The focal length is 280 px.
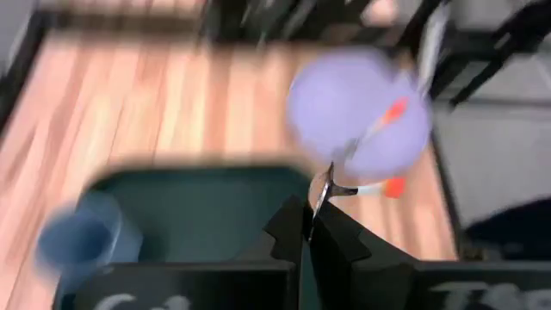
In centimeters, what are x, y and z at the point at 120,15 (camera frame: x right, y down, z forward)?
(-31.3, -28.2, 54.7)

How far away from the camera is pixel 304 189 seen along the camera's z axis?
447mm

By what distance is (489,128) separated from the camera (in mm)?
1615

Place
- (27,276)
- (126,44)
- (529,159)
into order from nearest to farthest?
(27,276)
(126,44)
(529,159)

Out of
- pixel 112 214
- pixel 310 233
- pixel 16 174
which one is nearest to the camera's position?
pixel 310 233

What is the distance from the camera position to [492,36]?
0.591m

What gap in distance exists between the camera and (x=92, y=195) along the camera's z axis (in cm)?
40.4

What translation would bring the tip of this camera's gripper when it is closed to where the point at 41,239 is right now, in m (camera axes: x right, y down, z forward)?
(-0.260, 0.067, 0.182)

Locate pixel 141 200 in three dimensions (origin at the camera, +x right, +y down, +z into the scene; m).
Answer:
(-0.207, 0.064, 0.420)

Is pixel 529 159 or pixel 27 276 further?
pixel 529 159

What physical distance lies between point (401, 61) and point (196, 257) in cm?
53.3

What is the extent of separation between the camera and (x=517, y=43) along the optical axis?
1.890 feet

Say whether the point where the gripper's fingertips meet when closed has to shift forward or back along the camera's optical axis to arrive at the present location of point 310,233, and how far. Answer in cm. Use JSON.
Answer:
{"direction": "back", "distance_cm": 1.8}

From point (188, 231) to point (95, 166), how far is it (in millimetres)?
186

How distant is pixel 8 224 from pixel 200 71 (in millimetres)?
375

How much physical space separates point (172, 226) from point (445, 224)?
421 millimetres

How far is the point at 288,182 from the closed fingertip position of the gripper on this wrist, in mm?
341

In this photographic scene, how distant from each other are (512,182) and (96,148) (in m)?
1.875

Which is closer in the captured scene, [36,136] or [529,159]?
[36,136]

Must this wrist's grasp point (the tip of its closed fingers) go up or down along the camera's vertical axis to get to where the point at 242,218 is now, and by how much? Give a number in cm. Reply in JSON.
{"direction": "down", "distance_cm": 7.2}

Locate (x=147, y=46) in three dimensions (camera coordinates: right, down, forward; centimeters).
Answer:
(-25.5, -21.9, 54.2)

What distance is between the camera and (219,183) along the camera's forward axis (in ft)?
1.450

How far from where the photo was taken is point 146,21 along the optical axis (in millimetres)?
551

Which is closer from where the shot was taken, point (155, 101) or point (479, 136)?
point (155, 101)

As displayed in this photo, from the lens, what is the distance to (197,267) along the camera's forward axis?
0.035 meters

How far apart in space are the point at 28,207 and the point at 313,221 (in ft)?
1.628

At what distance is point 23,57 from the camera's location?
1.617 ft
